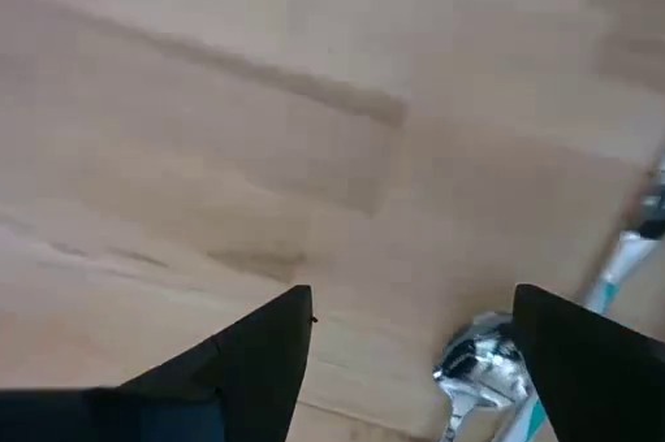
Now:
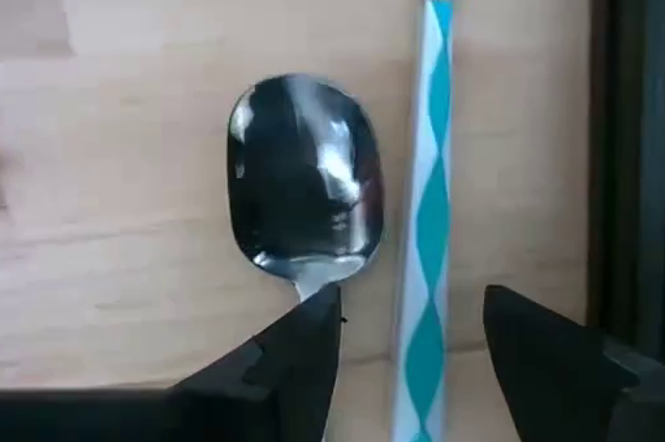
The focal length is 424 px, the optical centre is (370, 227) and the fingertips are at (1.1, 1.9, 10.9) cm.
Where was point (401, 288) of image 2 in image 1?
[504, 432]
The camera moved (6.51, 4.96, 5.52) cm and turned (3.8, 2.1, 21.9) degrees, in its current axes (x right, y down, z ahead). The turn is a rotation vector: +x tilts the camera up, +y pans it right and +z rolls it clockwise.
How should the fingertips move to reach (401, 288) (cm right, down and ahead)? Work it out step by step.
Same point in image 1: (504, 432)
Lens distortion: small
Corrected for the turn = (504, 432) rotated by (-3.8, -2.1, -21.9) degrees = (564, 400)
Parallax in x = 564 - 401 = 163 px
Pixels from centre = 564 - 370 = 194 px
Depth = (focal length × move right - pixels from centre × move ahead) / parallax = (424 × 6.51 - 194 × 5.52) / 163 = (2760.24 - 1070.88) / 163 = 1689.36 / 163 = 10.4 cm
Right of the camera = (x - centre x) × depth / focal length = (401 - 370) × 10.4 / 424 = 0.8 cm
Down from the camera = (y - centre y) × depth / focal length = (288 - 227) × 10.4 / 424 = 1.5 cm
Offset = (right, down, depth) - fingertips = (0.8, 1.5, 10.4) - (1.1, 1.9, 10.9) = (-0.3, -0.4, -0.5) cm
Would the fingertips close on that exact spot? yes
